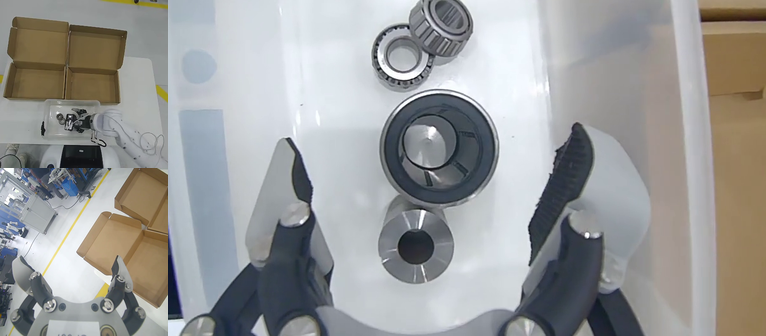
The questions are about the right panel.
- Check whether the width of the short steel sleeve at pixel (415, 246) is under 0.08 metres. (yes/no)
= Yes.
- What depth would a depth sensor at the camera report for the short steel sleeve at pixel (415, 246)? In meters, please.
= 0.148
